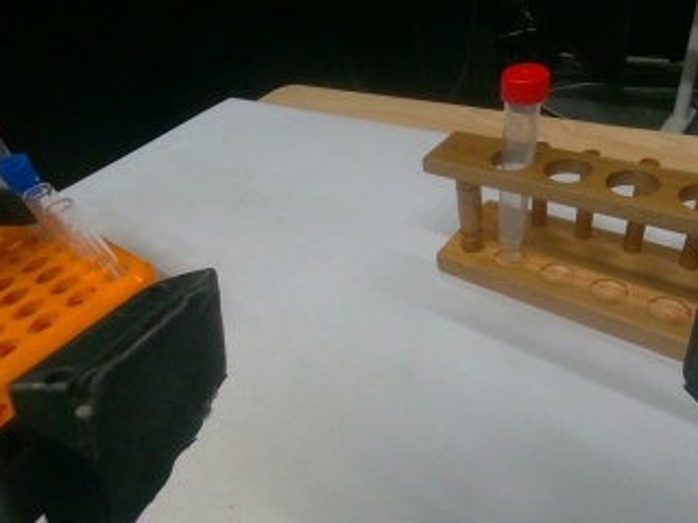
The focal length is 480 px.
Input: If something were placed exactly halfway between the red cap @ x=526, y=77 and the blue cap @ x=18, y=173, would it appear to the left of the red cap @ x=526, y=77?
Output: yes
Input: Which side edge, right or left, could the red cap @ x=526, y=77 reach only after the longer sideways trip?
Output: left
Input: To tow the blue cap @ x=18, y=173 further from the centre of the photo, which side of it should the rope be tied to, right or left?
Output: left
